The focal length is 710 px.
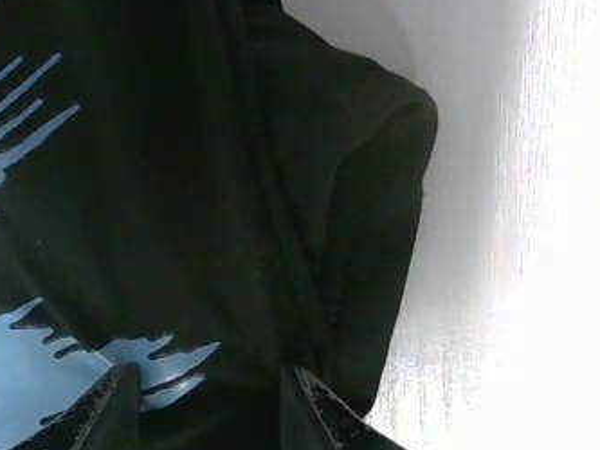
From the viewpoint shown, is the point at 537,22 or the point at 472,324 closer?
the point at 537,22

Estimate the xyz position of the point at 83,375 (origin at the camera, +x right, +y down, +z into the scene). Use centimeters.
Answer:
(-4.5, 3.1, 14.2)

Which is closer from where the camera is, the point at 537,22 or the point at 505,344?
the point at 537,22

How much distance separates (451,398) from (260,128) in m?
0.07

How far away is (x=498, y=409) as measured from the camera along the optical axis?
0.495 ft

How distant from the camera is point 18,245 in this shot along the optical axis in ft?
0.44

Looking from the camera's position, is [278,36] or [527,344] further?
[527,344]

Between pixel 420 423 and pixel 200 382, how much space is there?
0.171 feet

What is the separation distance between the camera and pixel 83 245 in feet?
0.43

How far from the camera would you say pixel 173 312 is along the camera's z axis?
13.2 cm

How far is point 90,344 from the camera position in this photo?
0.14 m

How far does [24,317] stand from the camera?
0.14 m

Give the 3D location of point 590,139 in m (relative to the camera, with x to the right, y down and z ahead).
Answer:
(0.046, -0.014, 0.122)

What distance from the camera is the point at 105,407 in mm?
110

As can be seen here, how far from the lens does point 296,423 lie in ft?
0.39

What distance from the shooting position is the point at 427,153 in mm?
129

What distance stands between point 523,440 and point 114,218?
9.7 cm

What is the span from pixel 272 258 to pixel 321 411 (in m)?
0.03

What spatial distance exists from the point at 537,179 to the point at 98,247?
0.258 ft

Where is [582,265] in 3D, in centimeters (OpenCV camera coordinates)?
(4.9, 0.7, 13.2)
